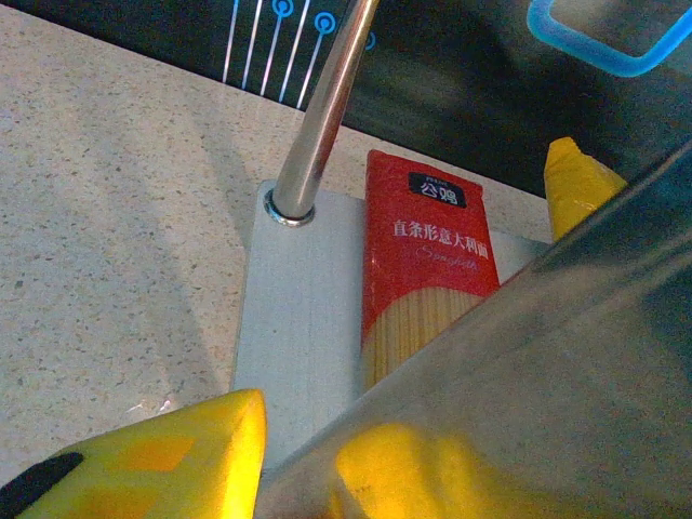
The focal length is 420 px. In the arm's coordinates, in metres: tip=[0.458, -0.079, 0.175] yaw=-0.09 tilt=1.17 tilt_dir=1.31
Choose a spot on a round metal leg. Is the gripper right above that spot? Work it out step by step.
Round metal leg: at (324, 108)
Where the gripper would land: (351, 413)
Error right in the picture ≈ -0.008 m
Error up in the picture ≈ 0.135 m
Picture right, in the arm's axes = (cos(yaw), sin(yaw)) = (cos(-0.09), sin(-0.09)) = (0.996, -0.090)
Picture up, in the arm's axes = (-sin(yaw), cos(yaw)) = (0.090, 0.996)
Move = error right * picture right + error up * picture up = -0.008 * (0.996, -0.090) + 0.135 * (0.090, 0.996) = (0.004, 0.135) m
New position = tip + move = (0.458, -0.079) + (0.004, 0.135) = (0.462, 0.056) m
Distance to move = sqrt(0.004^2 + 0.135^2) = 0.135 m
Lined up (within 0.02 m)? 0.135 >= 0.02, so no
